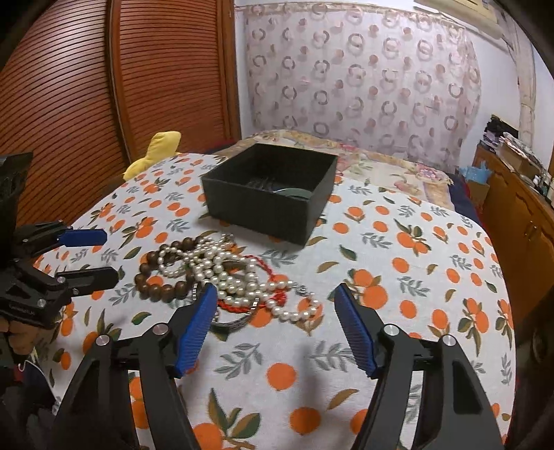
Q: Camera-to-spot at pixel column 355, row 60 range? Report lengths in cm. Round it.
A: Estimated at 132 cm.
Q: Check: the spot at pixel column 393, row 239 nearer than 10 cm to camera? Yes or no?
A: No
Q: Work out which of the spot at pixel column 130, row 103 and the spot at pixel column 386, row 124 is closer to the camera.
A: Going with the spot at pixel column 130, row 103.
